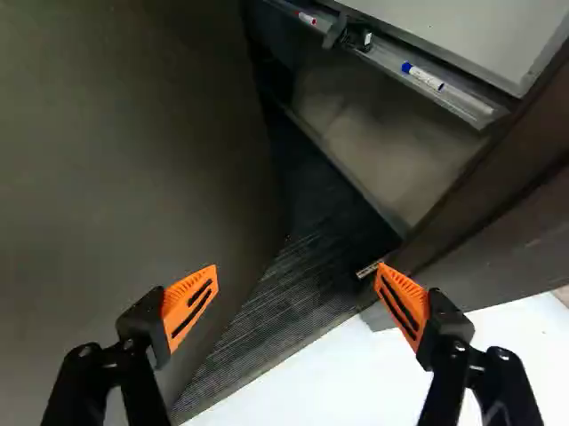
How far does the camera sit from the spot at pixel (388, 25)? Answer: Close to 53.5 cm.
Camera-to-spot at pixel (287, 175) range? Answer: Approximately 126.0 cm.
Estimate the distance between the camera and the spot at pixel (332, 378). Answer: I'd say 79.7 cm.
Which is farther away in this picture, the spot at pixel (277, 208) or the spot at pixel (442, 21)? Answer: The spot at pixel (277, 208), I'd say.
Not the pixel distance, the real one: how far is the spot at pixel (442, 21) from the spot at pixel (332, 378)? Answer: I get 109.5 cm.
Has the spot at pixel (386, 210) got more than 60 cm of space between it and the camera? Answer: Yes.
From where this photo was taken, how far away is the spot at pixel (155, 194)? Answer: 35.7 cm.
